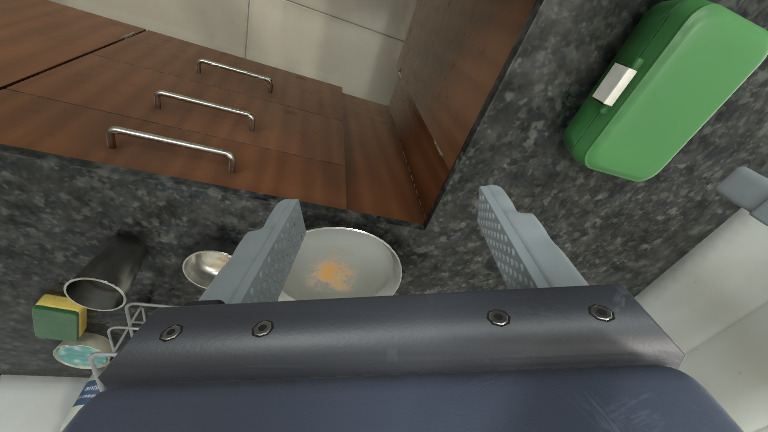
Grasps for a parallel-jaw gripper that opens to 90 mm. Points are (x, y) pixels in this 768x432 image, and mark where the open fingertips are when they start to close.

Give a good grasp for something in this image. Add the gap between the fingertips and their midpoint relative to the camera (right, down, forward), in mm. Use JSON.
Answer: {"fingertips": [[71, 265], [139, 290]], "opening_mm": 90, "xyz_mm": [-411, 93, 489]}

